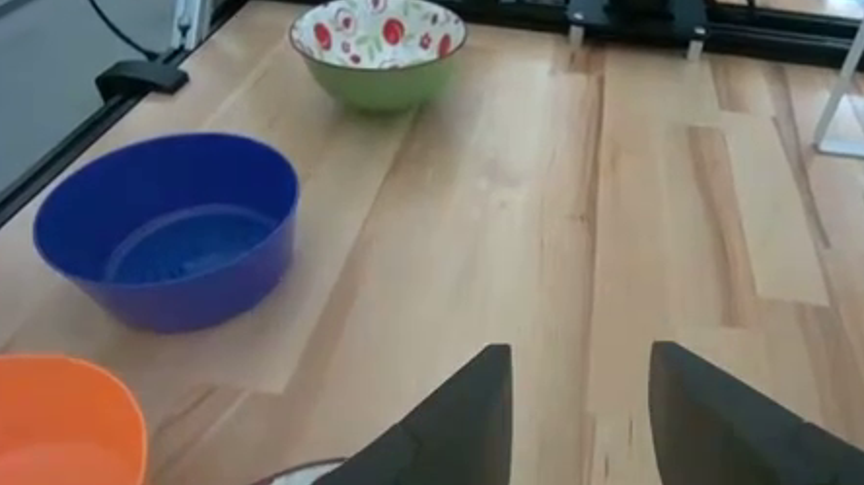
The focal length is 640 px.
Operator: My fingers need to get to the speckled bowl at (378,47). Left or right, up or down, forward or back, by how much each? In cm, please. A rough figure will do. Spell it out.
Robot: left by thirteen centimetres, then up by four centimetres, then forward by forty-two centimetres
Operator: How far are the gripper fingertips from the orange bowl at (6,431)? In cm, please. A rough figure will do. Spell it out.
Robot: twenty-six centimetres
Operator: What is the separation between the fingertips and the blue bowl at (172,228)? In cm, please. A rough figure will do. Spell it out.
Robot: thirty-three centimetres
